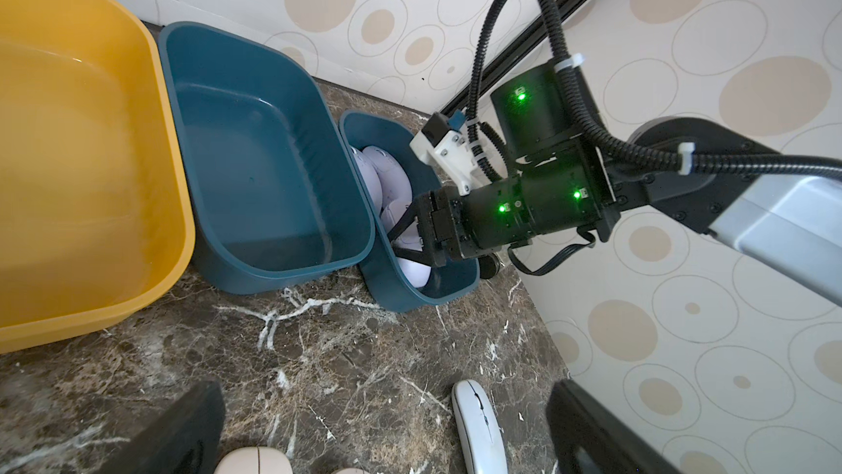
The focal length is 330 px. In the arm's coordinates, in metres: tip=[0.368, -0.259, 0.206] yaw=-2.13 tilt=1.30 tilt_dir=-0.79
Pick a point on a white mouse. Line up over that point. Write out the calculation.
White mouse: pixel (480, 434)
Where the gripper would land: (187, 472)
Offset right in the image ≈ 0.270 m
Offset up in the image ≈ 0.046 m
Image right, in the arm's axes = (cos(yaw), sin(yaw)) = (cos(-2.13), sin(-2.13)) = (-0.531, -0.848)
Image up, in the arm's axes = (-sin(yaw), cos(yaw)) = (0.848, -0.531)
Move = offset right × image right + offset up × image up = 0.270 × (-0.531, -0.848) + 0.046 × (0.848, -0.531) = (-0.104, -0.253) m
New position = tip + move = (0.368, -0.259) + (-0.104, -0.253) = (0.264, -0.512) m
Length of the move = √((-0.104)² + (-0.253)²) = 0.274 m
Already lined up (within 0.02 m)? 0.274 ≥ 0.02, so no
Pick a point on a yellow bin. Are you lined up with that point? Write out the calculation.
Yellow bin: pixel (56, 226)
Where the gripper would land: (187, 472)
Offset right in the image ≈ -0.129 m
Offset up in the image ≈ 0.113 m
Image right, in the arm's axes = (cos(yaw), sin(yaw)) = (cos(-2.13), sin(-2.13)) = (-0.531, -0.848)
Image up, in the arm's axes = (-sin(yaw), cos(yaw)) = (0.848, -0.531)
Move = offset right × image right + offset up × image up = -0.129 × (-0.531, -0.848) + 0.113 × (0.848, -0.531) = (0.164, 0.049) m
New position = tip + move = (0.368, -0.259) + (0.164, 0.049) = (0.532, -0.210) m
Length of the move = √(0.164² + 0.049²) = 0.171 m
Lined up (within 0.02 m)? 0.171 ≥ 0.02, so no
